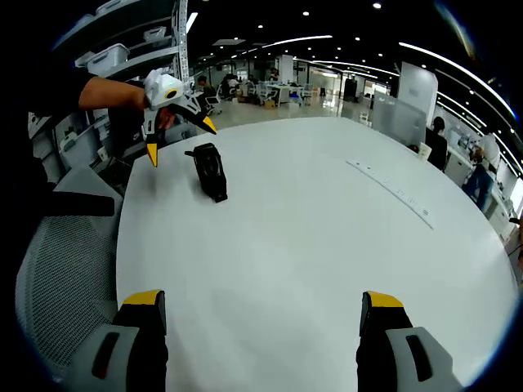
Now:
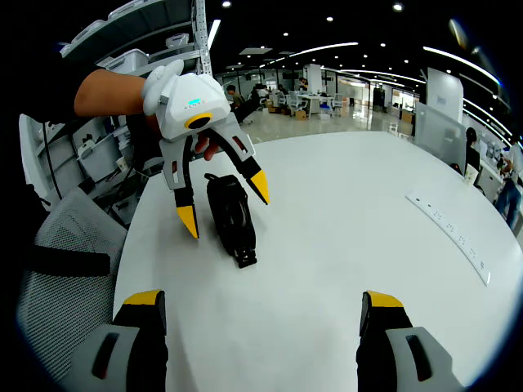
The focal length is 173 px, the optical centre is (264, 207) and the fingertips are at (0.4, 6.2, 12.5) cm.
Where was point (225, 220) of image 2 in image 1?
[207, 169]
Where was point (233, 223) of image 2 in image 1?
[212, 170]
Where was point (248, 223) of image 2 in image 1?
[221, 173]
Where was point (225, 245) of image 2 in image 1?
[205, 190]
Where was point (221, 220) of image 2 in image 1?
[205, 170]
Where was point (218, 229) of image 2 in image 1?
[201, 179]
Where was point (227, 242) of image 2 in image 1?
[208, 187]
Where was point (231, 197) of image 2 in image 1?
[212, 154]
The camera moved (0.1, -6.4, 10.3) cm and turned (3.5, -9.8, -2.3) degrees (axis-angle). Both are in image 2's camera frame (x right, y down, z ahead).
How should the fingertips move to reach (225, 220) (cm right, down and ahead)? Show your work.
Same point in image 1: (207, 169)
Lens distortion: too large to triangulate
Depth by eye ≈ 20.0 cm
Right of the camera = (x - centre x) * depth / focal length = (225 - 264) * 20.0 / 173 = -4.5 cm
Down from the camera = (y - centre y) * depth / focal length = (220 - 207) * 20.0 / 173 = 1.5 cm
Offset = (right, down, depth) - fingertips = (-4.5, 1.5, 20.0) - (0.4, 6.2, 12.5) = (-4.9, -4.7, 7.5) cm
Between the fingers? no
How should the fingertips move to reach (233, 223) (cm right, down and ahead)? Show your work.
Same point in image 1: (212, 170)
Lens distortion: small
With the camera's turn undone = (212, 170) rotated by (-3.5, 9.8, 2.3) degrees = (245, 181)
Shift in y = 181 - 223 = -42 px
Pixels from centre = 181 - 207 = -26 px
Depth = (focal length * move down - pixels from centre * move ahead) / shift = (173 * (-6.4) - (-26) * 10.3) / (-42) = (-1107.2 - (-267.8)) / (-42) = -839.4 / (-42) = 20.0 cm
Right of the camera = (x - centre x) * depth / focal length = (233 - 264) * 20.0 / 173 = -3.6 cm
Down from the camera = (y - centre y) * depth / focal length = (223 - 207) * 20.0 / 173 = 1.8 cm
Offset = (right, down, depth) - fingertips = (-3.6, 1.8, 20.0) - (0.4, 6.2, 12.5) = (-4.0, -4.4, 7.5) cm
Between the fingers? no
